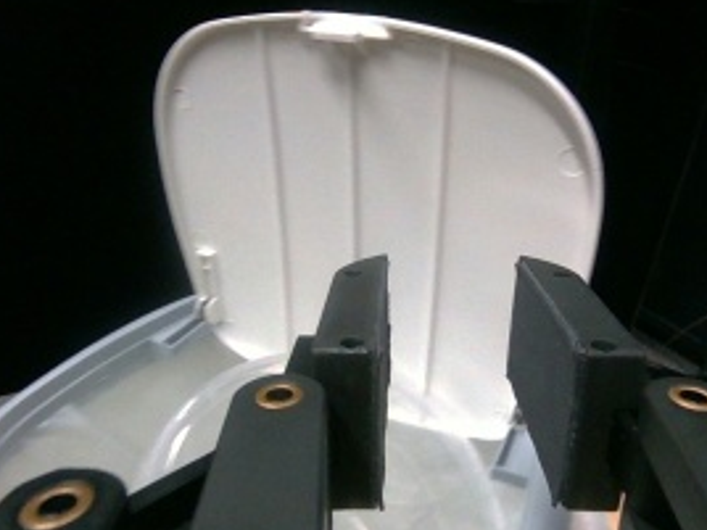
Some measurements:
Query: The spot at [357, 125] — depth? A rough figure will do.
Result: Approximately 19 centimetres.
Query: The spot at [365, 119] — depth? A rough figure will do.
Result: Approximately 19 centimetres.
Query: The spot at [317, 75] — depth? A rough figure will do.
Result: Approximately 19 centimetres.
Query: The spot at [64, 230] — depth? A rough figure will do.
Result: Approximately 110 centimetres.
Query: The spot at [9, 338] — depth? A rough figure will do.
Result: Approximately 118 centimetres.
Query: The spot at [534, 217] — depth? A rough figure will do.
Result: Approximately 17 centimetres.
